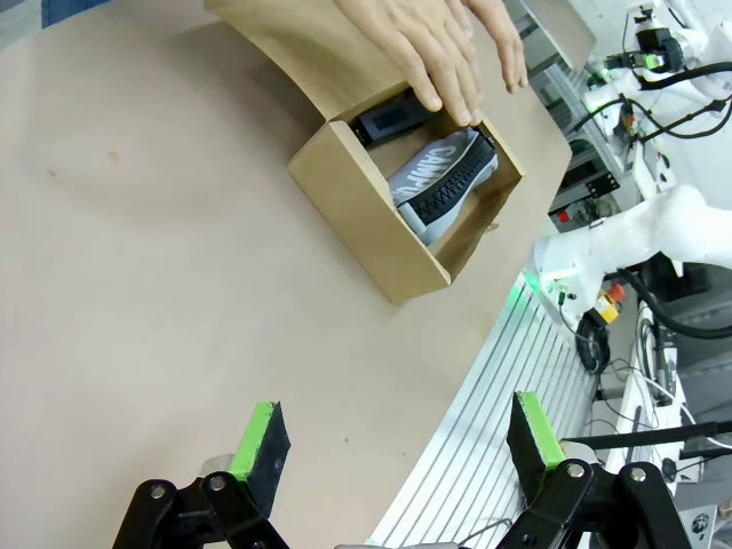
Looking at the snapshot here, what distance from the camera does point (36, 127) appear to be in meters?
0.261

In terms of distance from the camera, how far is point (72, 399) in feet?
0.796

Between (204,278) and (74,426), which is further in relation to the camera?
(204,278)

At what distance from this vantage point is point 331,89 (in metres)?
0.346

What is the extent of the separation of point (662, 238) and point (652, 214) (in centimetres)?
6.8

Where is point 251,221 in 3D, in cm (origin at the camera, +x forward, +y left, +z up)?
(36.5, 10.4, 5.4)

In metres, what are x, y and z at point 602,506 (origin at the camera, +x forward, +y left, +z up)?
(0.081, -0.059, -0.056)

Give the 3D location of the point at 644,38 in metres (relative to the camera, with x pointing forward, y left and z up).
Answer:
(0.550, -0.516, 0.449)

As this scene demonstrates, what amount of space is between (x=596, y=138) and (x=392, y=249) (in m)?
1.612

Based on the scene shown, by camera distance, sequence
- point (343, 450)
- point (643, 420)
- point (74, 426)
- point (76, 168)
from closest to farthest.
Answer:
point (74, 426) → point (76, 168) → point (343, 450) → point (643, 420)

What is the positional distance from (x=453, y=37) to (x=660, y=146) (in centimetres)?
281.9

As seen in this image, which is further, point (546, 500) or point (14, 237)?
point (14, 237)

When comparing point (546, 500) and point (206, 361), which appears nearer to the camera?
point (546, 500)

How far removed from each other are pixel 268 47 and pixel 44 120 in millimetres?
215

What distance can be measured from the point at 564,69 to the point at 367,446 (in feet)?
5.866

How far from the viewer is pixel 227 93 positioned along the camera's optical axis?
381 mm

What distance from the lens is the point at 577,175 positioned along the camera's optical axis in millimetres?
1815

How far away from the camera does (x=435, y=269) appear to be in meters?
0.366

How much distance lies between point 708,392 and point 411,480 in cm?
315.9

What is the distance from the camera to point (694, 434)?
1.352 feet

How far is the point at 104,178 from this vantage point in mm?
294

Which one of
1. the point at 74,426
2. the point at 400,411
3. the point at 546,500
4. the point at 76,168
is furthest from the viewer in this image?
the point at 400,411

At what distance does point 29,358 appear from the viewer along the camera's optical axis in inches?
9.03
